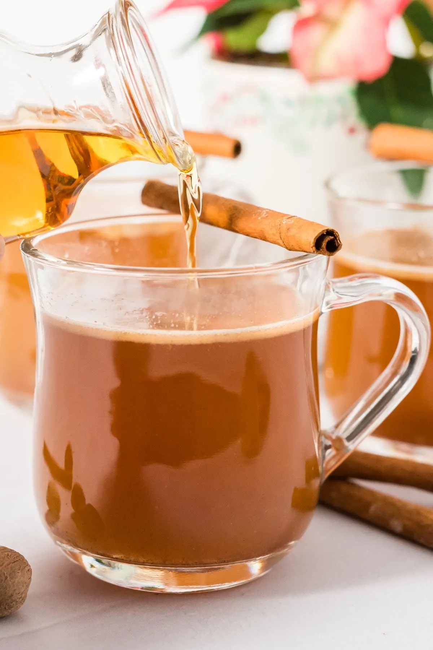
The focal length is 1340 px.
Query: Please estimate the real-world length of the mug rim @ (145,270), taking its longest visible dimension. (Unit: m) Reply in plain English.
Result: About 0.075 meters.
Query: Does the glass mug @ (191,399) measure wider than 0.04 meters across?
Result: yes
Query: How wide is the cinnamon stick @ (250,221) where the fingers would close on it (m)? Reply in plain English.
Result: Just about 0.008 meters.
